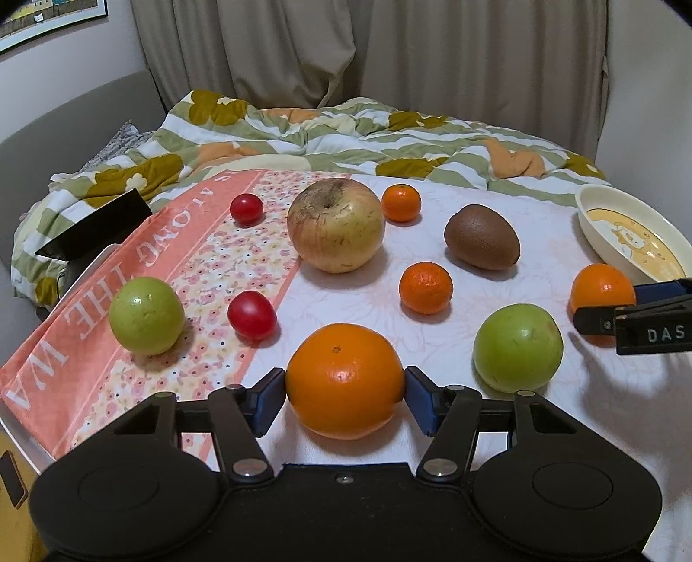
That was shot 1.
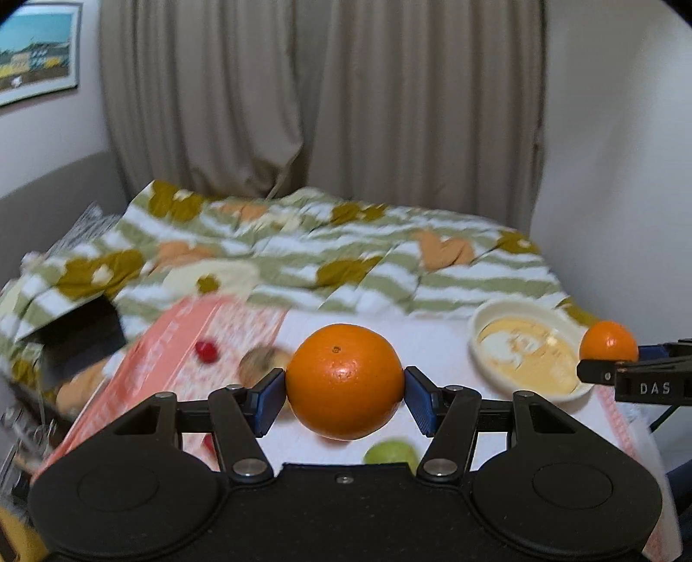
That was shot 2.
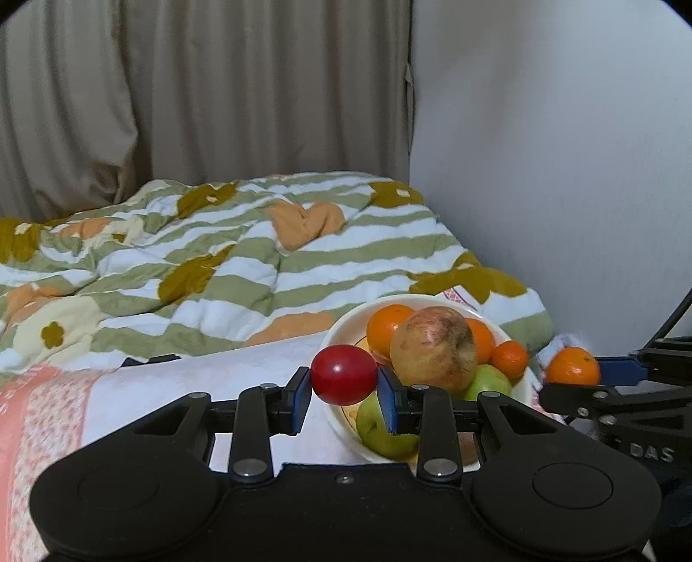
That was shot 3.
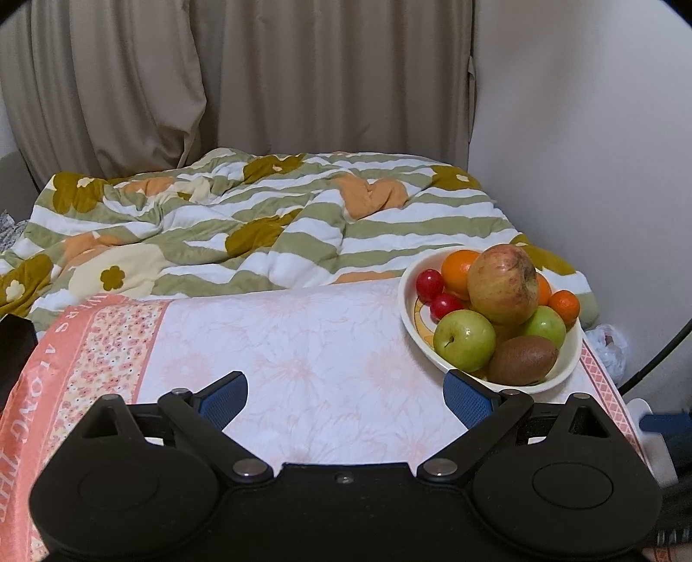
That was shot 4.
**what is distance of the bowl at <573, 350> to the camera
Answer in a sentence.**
Measured from the camera, the bowl at <573, 350> is 10.0 inches away.

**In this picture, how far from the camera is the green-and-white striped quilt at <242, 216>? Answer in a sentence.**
Looking through the camera, the green-and-white striped quilt at <242, 216> is about 32.9 inches away.

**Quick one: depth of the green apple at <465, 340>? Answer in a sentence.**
The green apple at <465, 340> has a depth from the camera of 9.7 inches.

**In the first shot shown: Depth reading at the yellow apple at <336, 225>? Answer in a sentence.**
As far as I can tell, the yellow apple at <336, 225> is 8.1 inches from the camera.

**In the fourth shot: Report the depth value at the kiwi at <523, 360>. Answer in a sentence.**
The camera is separated from the kiwi at <523, 360> by 8.9 inches.

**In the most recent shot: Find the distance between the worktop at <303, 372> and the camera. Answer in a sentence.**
The camera is separated from the worktop at <303, 372> by 11.0 inches.

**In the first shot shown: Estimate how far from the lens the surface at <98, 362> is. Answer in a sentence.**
Seen from the camera, the surface at <98, 362> lies at a depth of 7.6 inches.

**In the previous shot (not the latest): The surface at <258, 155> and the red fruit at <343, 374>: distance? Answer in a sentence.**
The surface at <258, 155> and the red fruit at <343, 374> are 51.4 inches apart.

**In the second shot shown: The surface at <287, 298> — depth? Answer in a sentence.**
The camera sees the surface at <287, 298> at a depth of 32.2 inches.

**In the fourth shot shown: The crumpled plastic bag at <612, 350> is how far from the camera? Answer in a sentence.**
The crumpled plastic bag at <612, 350> lies at roughly 23.1 inches from the camera.

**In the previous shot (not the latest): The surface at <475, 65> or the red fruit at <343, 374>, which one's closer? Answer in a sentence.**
In the comparison between the red fruit at <343, 374> and the surface at <475, 65>, the closer to the camera is the red fruit at <343, 374>.

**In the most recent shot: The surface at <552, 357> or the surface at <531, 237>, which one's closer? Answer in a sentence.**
Of the surface at <531, 237> and the surface at <552, 357>, the camera is closer to the surface at <552, 357>.

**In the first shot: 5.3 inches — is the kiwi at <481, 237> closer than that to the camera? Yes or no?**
No.

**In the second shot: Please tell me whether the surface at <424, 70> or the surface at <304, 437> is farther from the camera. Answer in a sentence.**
Measured from the camera, the farther of the surface at <424, 70> and the surface at <304, 437> is the surface at <424, 70>.

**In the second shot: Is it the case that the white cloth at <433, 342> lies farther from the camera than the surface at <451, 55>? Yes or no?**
No.

